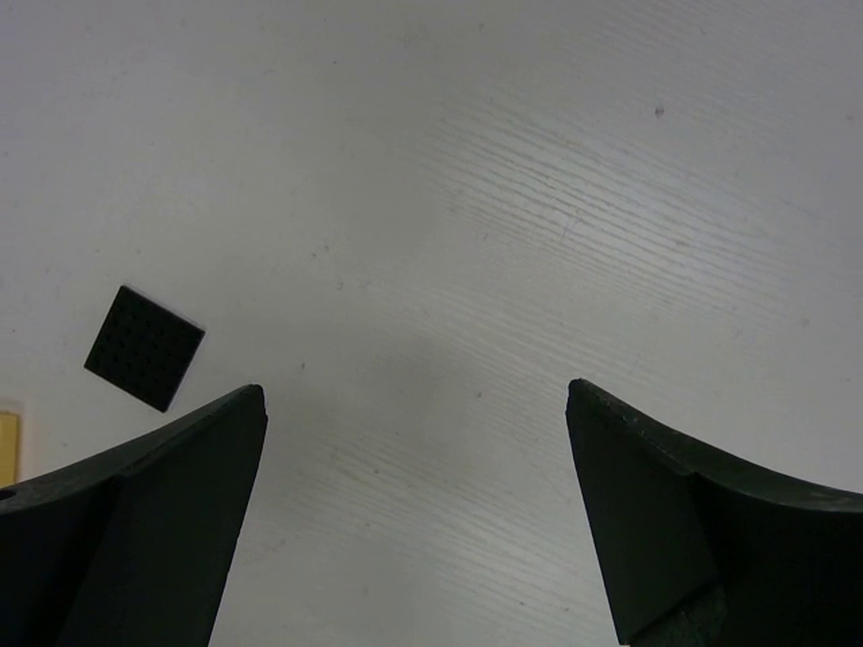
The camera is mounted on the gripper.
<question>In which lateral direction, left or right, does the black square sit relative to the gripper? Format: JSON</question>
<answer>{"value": "left"}</answer>
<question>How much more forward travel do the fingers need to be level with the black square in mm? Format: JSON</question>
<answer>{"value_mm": 83}</answer>
